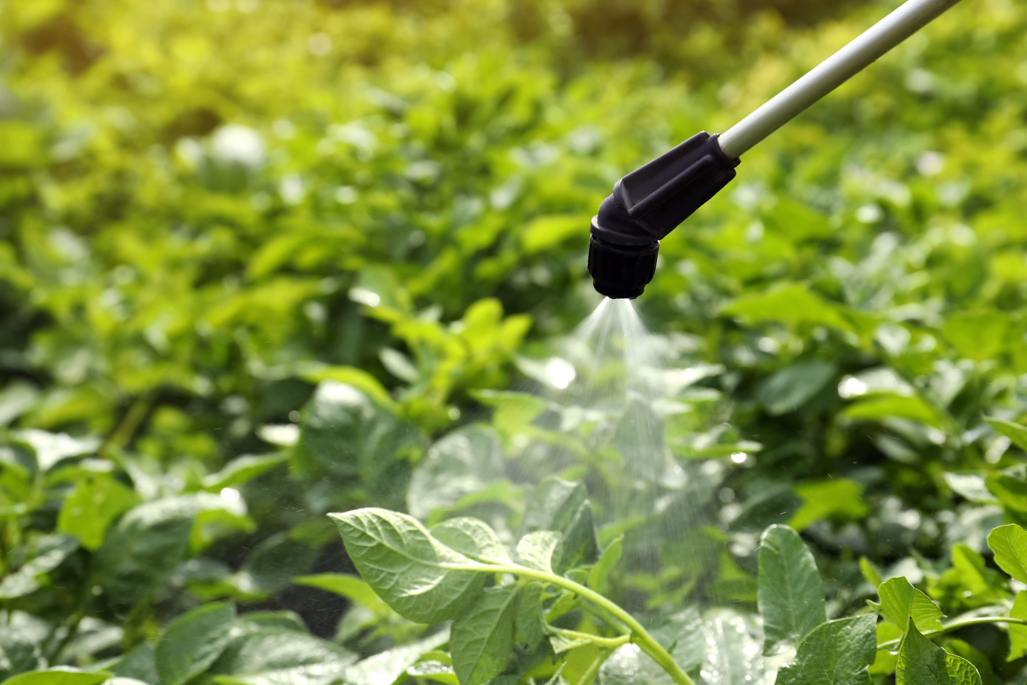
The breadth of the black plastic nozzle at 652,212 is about 0.024 metres.
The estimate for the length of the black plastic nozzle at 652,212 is 0.065 metres.
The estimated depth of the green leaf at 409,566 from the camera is 0.351 metres.
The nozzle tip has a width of 0.023 metres.
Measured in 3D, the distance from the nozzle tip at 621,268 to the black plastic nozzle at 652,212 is 0.023 metres.
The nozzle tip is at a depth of 0.386 metres.
